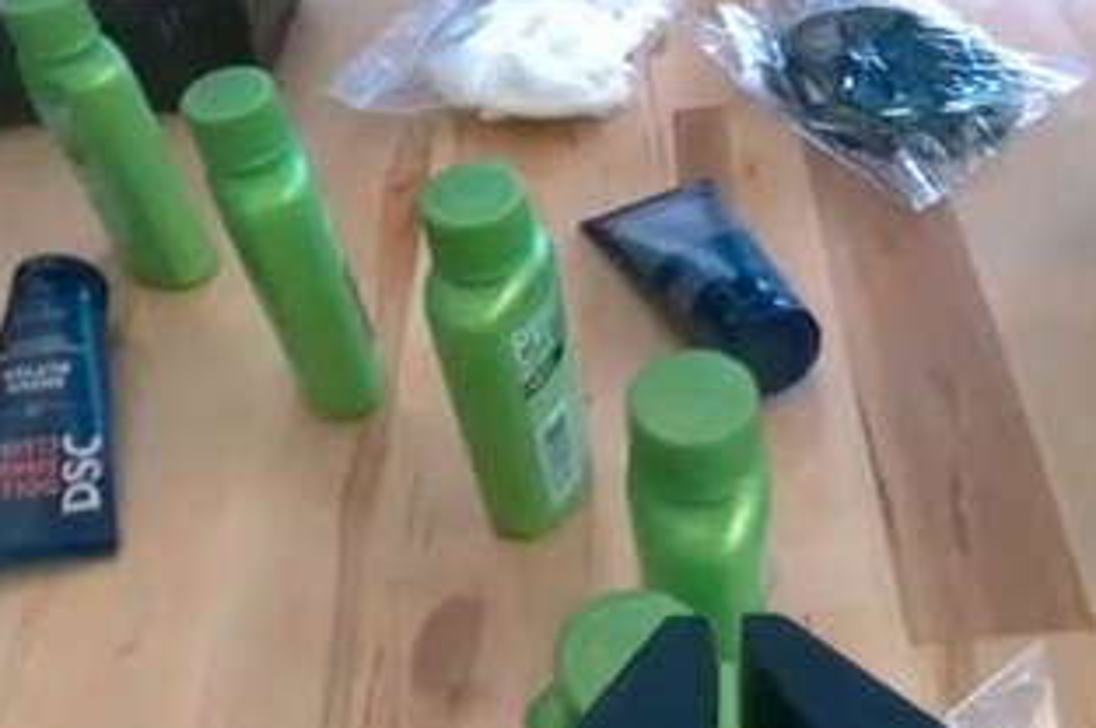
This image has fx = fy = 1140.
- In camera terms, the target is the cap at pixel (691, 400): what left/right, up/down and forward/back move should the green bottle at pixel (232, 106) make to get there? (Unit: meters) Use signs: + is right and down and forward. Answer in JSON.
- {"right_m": 0.103, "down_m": 0.073, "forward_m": -0.076}
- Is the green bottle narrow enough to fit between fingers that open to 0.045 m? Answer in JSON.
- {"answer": true}
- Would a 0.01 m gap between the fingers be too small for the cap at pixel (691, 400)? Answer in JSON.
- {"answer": true}
